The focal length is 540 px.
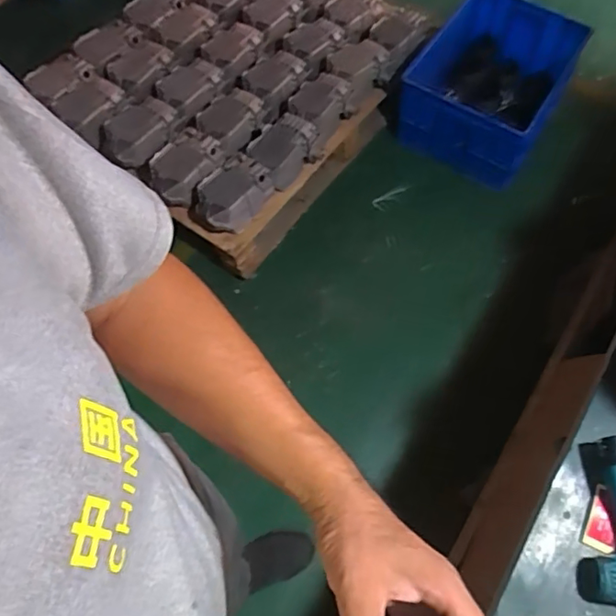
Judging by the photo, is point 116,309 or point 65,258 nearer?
point 65,258

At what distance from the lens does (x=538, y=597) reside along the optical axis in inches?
24.82

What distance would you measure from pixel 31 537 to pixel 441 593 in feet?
0.796

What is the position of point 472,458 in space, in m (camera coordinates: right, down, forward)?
(0.414, 0.377, 1.311)

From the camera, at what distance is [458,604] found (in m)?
0.325

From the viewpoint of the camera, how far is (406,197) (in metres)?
1.731

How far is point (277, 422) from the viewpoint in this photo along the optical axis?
384 mm

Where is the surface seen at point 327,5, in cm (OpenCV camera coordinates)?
(7.5, -102.7, 186.2)

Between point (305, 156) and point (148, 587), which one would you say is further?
point (305, 156)

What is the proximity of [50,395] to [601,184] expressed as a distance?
6.145 feet

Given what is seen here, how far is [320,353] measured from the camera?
4.866 feet

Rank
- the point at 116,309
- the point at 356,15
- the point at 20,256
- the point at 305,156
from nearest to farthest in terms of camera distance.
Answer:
the point at 20,256 → the point at 116,309 → the point at 305,156 → the point at 356,15

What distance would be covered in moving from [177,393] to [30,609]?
8.00 inches

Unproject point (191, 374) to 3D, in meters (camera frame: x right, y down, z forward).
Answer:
(-0.079, 0.046, 0.390)

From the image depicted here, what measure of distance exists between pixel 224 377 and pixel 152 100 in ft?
4.898

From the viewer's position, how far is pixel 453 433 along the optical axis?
1345mm

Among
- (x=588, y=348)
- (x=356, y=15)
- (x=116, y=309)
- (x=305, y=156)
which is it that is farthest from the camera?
(x=356, y=15)

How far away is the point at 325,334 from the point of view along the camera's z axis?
5.030ft

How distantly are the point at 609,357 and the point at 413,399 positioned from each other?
63.4 cm

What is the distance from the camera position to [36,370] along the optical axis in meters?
0.231

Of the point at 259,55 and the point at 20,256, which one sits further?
the point at 259,55

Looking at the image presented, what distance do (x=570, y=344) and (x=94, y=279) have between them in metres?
1.311

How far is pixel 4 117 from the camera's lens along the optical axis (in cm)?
25.6
